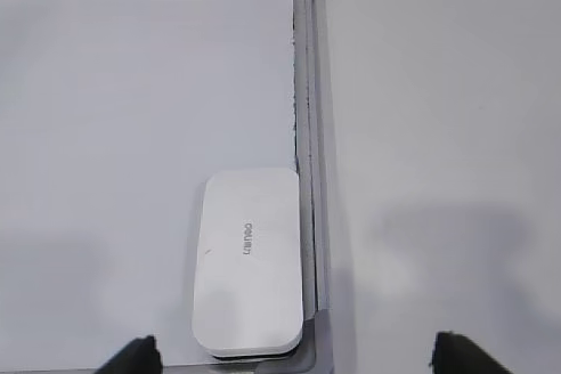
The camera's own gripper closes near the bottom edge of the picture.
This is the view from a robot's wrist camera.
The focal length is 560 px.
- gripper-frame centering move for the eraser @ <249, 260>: 0.022 m left and 0.063 m down
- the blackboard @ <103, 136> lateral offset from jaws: 0.144 m left
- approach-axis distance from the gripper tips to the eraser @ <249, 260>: 0.191 m
